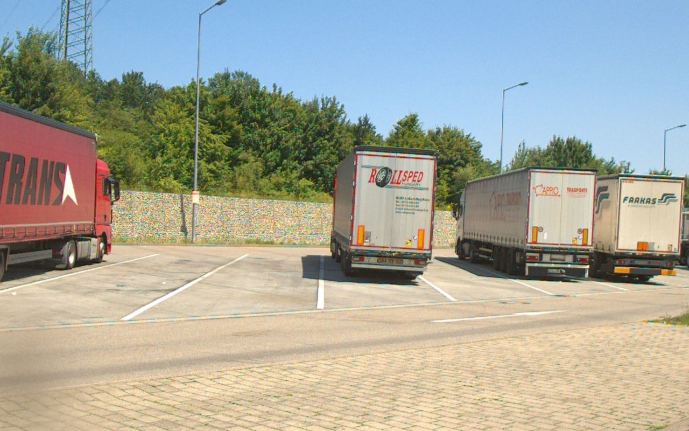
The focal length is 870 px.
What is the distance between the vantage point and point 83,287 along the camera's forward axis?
2071 centimetres

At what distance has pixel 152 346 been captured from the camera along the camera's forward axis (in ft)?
38.3

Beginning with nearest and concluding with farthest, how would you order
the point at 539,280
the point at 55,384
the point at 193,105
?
the point at 55,384, the point at 539,280, the point at 193,105

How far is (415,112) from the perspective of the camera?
230 feet

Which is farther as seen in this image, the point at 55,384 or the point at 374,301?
the point at 374,301

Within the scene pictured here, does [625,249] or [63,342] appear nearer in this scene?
[63,342]

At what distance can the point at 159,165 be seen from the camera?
1962 inches

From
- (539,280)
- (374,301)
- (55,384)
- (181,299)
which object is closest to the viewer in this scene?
(55,384)

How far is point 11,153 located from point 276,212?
3312cm

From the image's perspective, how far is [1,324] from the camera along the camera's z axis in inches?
558

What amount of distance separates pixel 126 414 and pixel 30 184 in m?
16.5

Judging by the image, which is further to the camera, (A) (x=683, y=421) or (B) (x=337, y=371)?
(B) (x=337, y=371)

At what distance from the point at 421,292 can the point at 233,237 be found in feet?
90.8

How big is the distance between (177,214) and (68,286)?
27449mm

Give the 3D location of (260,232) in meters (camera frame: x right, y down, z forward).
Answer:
(-5.04, 0.98, 52.14)

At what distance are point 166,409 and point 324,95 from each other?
186 feet

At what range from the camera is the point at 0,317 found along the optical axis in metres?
14.9

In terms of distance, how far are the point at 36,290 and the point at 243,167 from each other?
3484 cm

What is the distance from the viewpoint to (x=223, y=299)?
19589 millimetres

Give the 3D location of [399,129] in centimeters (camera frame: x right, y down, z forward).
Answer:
(443, -669, 7102)

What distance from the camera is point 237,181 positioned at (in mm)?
53945

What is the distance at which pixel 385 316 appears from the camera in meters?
17.1

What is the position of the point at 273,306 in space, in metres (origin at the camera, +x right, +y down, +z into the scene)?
(-1.55, 1.89, 18.98)
